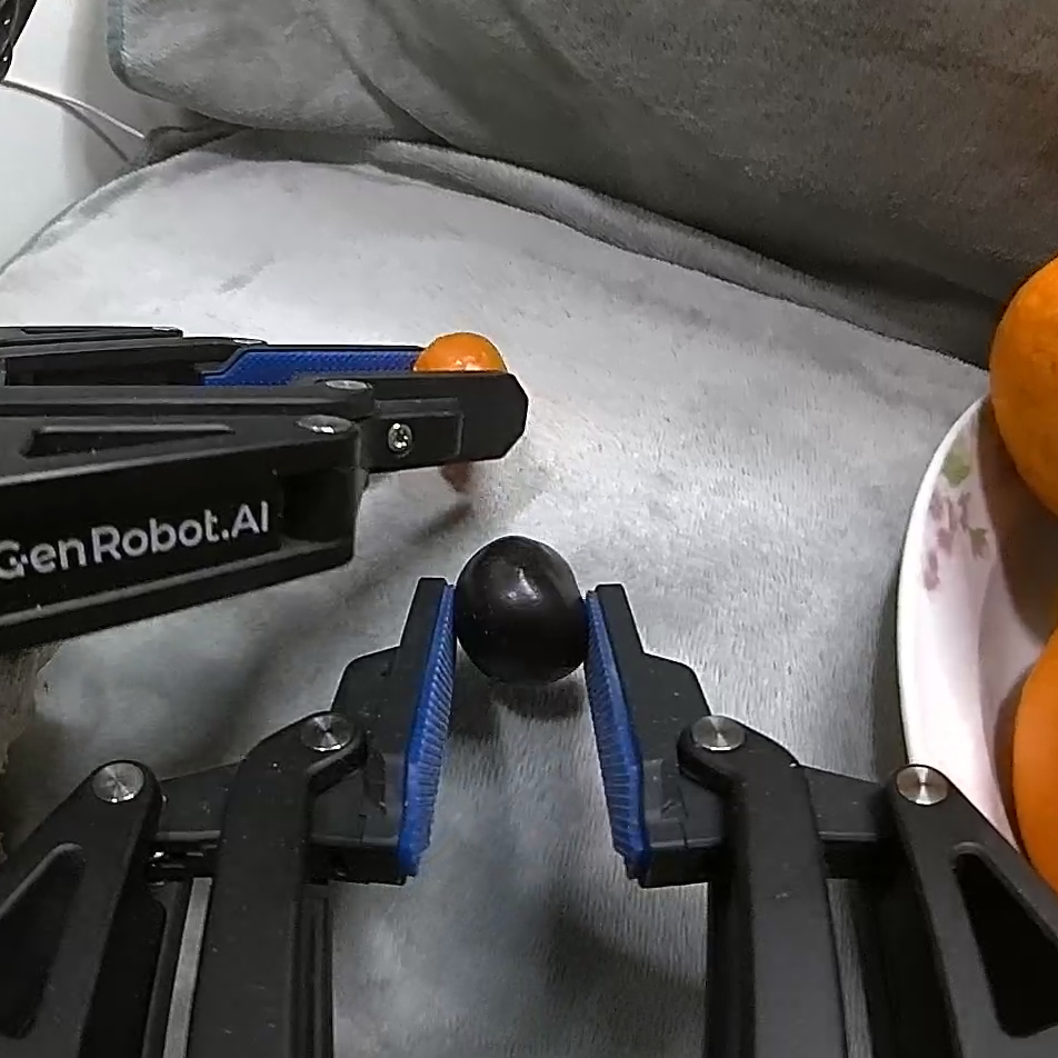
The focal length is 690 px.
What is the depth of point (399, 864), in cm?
6.5
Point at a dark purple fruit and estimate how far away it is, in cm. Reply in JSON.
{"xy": [521, 612], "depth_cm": 11.2}
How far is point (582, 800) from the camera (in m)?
0.12
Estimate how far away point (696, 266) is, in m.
0.23
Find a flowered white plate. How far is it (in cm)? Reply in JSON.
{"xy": [991, 568], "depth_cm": 12.1}
